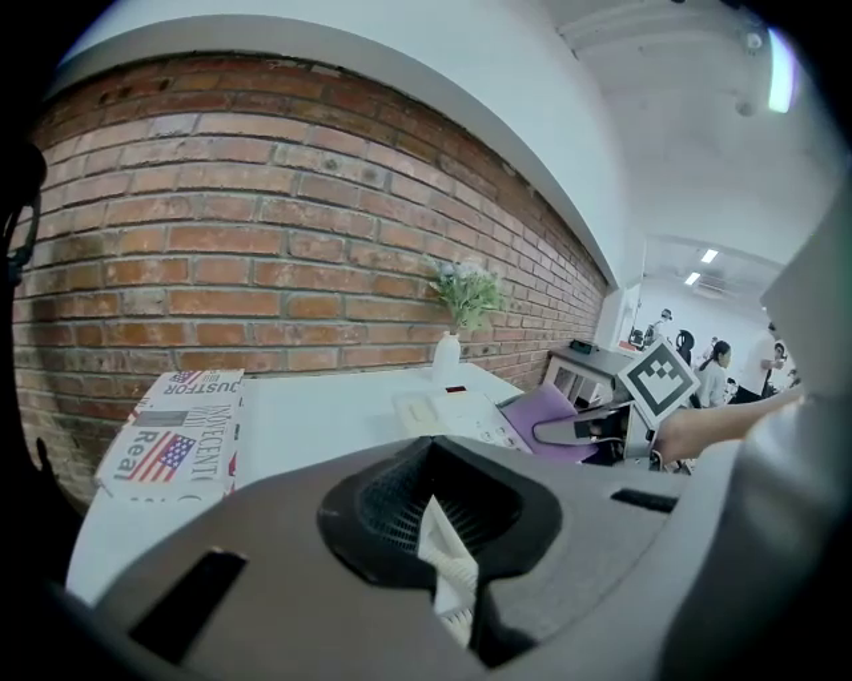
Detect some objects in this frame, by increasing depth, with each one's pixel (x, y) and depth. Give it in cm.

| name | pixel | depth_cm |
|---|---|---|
| green artificial plant | [470, 291] | 46.4 |
| white vase | [446, 358] | 47.3 |

